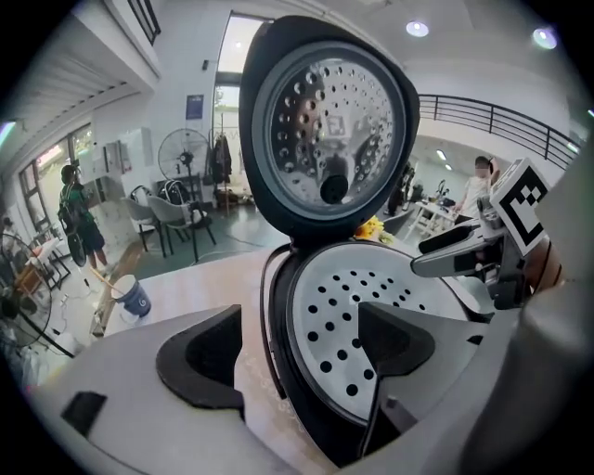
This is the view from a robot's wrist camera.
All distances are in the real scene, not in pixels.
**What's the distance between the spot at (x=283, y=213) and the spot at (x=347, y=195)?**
10.7 cm

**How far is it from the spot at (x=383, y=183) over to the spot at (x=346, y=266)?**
15.5 cm

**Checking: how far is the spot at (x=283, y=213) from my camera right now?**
16.8 cm

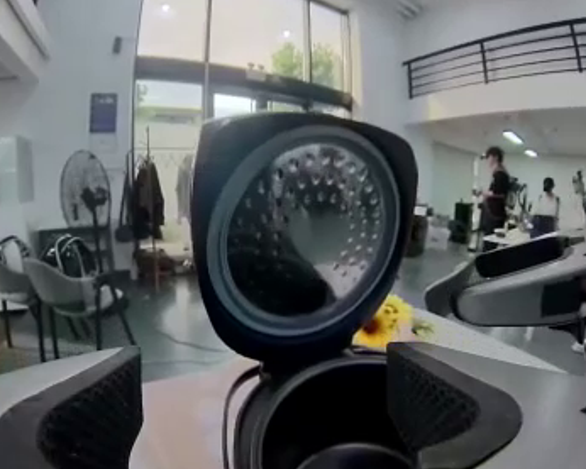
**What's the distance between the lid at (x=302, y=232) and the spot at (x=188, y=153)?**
296.1 cm

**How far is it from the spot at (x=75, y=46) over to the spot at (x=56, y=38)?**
25.6 cm

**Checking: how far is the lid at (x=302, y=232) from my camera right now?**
25.8 cm

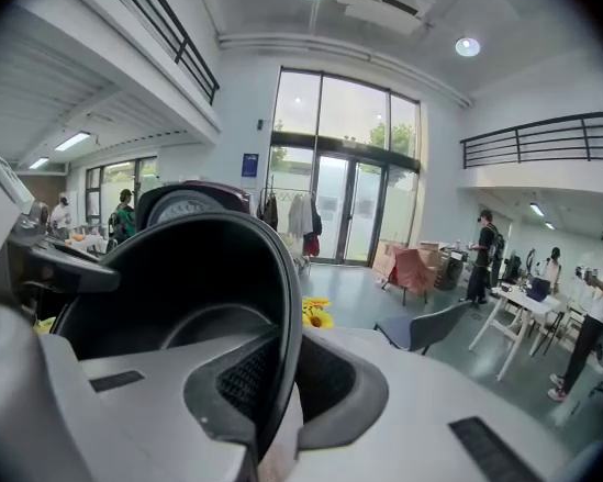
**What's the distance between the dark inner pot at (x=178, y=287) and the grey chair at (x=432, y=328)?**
116.0 cm

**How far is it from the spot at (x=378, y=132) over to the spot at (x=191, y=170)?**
406.6 cm

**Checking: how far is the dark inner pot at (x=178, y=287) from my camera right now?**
14.2 cm

